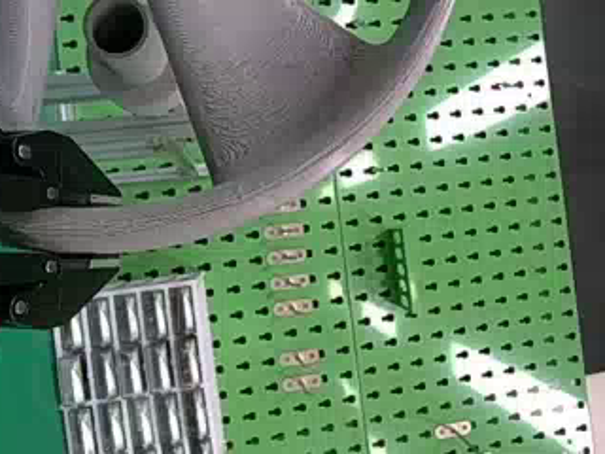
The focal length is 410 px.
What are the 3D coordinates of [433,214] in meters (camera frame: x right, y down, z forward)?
(0.266, -0.025, 0.843)

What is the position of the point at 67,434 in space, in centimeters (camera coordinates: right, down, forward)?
(-35.3, 31.0, 58.7)

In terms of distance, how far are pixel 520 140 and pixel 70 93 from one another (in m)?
0.850

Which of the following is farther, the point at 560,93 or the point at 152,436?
the point at 560,93

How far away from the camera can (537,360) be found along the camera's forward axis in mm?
865

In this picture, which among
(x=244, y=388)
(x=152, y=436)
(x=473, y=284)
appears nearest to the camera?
(x=152, y=436)

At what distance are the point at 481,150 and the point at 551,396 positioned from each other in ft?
1.754

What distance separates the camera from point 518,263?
0.869 meters

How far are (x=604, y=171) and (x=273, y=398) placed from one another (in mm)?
932

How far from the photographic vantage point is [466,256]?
0.851m

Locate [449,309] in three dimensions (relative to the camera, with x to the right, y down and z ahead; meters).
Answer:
(0.297, 0.167, 0.841)

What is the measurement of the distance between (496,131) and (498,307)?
0.366 meters

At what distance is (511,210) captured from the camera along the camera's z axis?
0.870 meters

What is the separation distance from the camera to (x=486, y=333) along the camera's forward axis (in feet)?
2.795

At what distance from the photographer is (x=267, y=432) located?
0.777m

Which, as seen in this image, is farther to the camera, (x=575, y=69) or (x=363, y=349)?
(x=575, y=69)

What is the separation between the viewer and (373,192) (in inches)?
32.52

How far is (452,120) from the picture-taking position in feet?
2.806

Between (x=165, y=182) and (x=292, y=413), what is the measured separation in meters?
0.505

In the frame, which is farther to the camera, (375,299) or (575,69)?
(575,69)

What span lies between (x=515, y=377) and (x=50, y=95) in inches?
36.95

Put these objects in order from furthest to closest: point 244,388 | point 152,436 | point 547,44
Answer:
point 547,44, point 244,388, point 152,436

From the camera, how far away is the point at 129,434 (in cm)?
59.6
